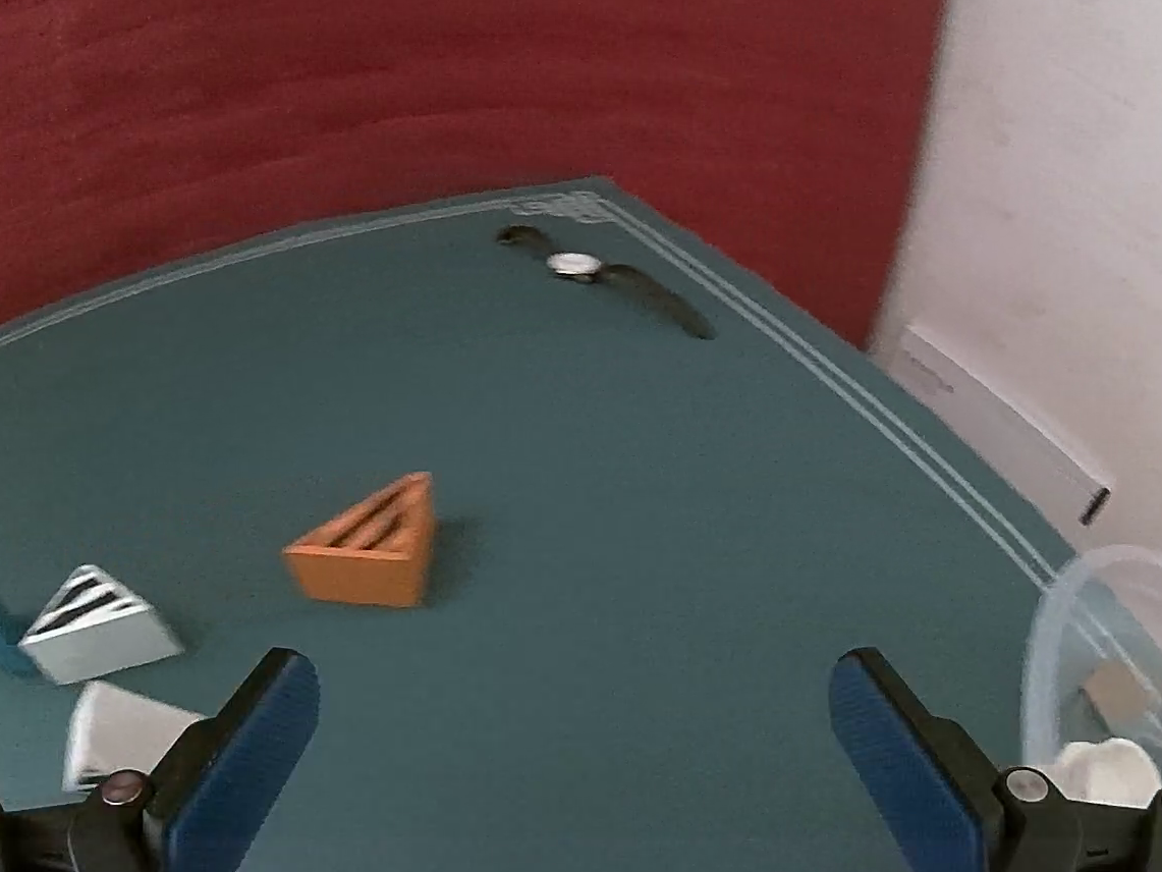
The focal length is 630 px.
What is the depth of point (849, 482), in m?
0.28
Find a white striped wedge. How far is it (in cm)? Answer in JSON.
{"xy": [101, 629], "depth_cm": 16.3}
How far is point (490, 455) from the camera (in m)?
0.27
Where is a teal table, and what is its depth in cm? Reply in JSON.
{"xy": [574, 417], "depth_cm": 29.6}
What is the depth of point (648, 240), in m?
0.45
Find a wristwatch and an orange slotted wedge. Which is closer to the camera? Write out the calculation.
Wristwatch: at (605, 274), depth ≈ 38.7 cm
Orange slotted wedge: at (366, 544), depth ≈ 19.5 cm
Comparison: 19.5 < 38.7
Closer: orange slotted wedge
